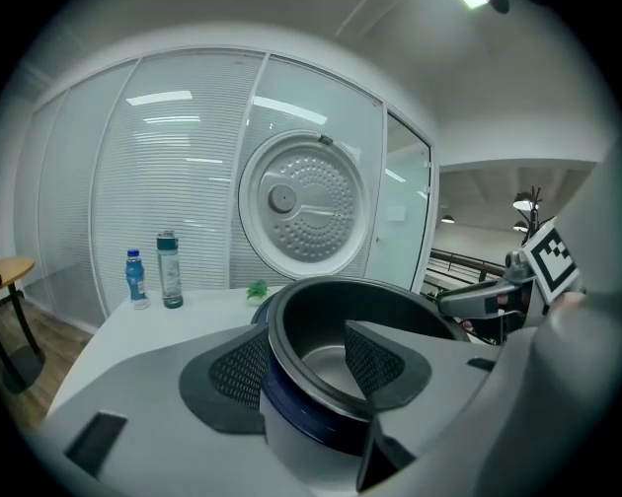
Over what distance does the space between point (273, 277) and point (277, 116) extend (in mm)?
1082

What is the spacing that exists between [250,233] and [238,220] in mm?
738

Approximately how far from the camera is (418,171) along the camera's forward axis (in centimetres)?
144.1

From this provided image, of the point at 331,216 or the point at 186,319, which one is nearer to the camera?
the point at 331,216

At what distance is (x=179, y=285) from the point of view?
40.6cm

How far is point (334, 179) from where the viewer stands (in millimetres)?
276

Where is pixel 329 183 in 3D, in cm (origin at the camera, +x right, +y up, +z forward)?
(3.5, 12.4, 27.2)

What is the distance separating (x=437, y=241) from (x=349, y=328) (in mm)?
5868

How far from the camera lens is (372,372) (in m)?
0.06

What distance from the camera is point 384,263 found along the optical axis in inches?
63.18

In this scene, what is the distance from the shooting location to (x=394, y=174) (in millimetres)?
1297

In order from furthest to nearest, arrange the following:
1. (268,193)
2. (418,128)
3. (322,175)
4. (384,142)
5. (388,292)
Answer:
(418,128) → (384,142) → (322,175) → (268,193) → (388,292)

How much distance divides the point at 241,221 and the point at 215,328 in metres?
0.36

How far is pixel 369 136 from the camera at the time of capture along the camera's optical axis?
104.9cm

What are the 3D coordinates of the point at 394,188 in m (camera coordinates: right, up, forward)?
(0.833, 0.597, 1.332)

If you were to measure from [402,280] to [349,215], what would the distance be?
5.896ft

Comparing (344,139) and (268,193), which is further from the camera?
(344,139)

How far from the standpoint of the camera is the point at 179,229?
2.306 feet

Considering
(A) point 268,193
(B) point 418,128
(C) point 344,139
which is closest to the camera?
(A) point 268,193

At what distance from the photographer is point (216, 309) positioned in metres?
0.45

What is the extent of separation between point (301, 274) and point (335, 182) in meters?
0.19

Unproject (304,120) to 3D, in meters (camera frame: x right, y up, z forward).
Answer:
(-0.040, 0.880, 0.847)
